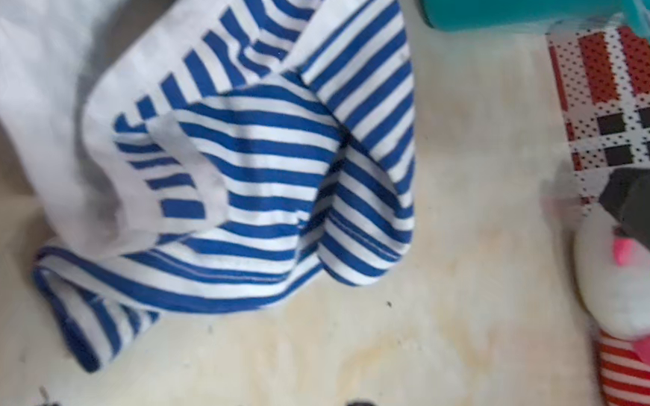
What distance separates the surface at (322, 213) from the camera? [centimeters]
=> 19.9 centimetres
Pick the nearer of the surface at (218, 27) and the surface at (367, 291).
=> the surface at (218, 27)
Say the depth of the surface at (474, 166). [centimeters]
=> 36.8 centimetres
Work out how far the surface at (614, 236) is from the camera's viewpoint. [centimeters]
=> 46.0 centimetres
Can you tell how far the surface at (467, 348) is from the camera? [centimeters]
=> 32.4 centimetres
